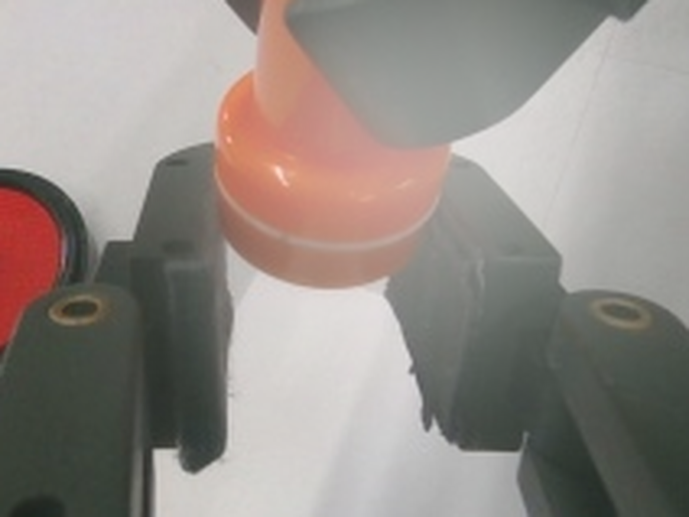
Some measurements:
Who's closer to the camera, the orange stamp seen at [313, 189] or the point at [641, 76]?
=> The orange stamp seen at [313, 189]
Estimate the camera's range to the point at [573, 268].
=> About 18.7 centimetres
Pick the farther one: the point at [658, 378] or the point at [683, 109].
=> The point at [683, 109]
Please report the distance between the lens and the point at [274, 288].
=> About 18.5 centimetres
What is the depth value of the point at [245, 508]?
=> About 15.6 centimetres
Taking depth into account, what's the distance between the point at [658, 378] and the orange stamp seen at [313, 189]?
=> About 3.8 centimetres
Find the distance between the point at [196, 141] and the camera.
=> About 21.2 centimetres
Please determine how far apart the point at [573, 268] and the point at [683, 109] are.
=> About 6.5 centimetres
